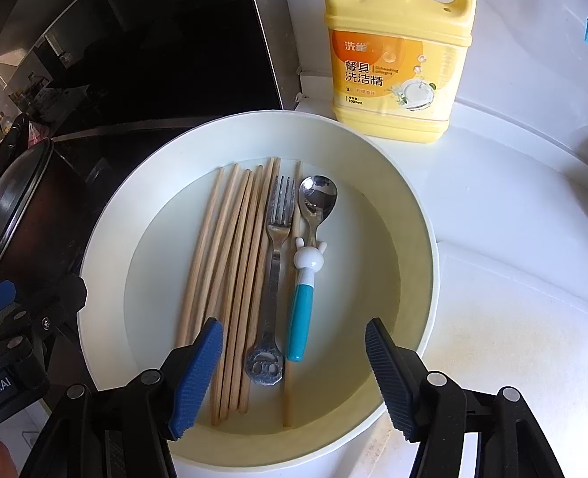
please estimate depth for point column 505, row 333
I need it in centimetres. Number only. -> 17.5
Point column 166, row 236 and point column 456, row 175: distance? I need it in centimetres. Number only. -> 32.6
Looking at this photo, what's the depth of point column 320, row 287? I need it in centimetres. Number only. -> 21.4
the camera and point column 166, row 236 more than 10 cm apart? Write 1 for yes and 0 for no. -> 1
